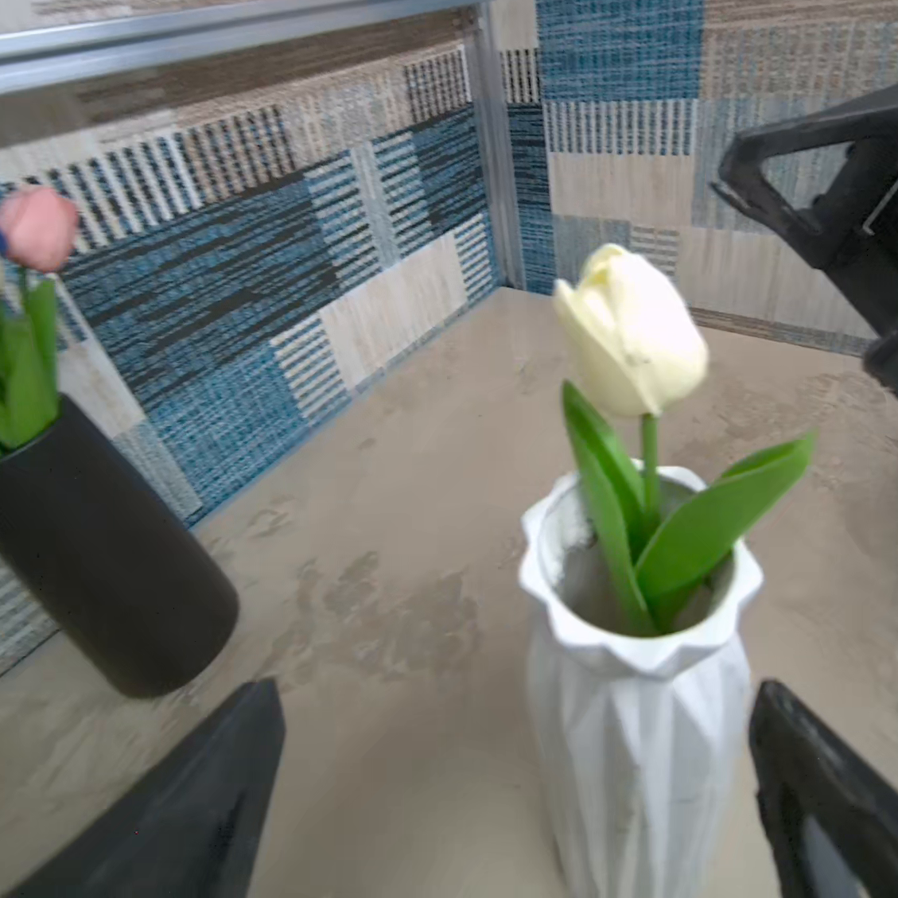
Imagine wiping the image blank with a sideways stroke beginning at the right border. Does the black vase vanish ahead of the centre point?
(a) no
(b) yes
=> a
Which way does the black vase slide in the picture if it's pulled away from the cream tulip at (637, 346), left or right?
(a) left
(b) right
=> a
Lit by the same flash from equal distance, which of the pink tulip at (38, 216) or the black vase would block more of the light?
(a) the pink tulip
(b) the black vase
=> b
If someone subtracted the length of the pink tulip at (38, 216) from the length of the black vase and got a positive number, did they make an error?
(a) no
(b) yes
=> a
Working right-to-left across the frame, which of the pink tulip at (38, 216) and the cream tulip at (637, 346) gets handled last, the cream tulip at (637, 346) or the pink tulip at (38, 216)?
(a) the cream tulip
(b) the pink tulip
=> b
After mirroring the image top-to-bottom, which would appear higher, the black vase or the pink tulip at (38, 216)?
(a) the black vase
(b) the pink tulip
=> a
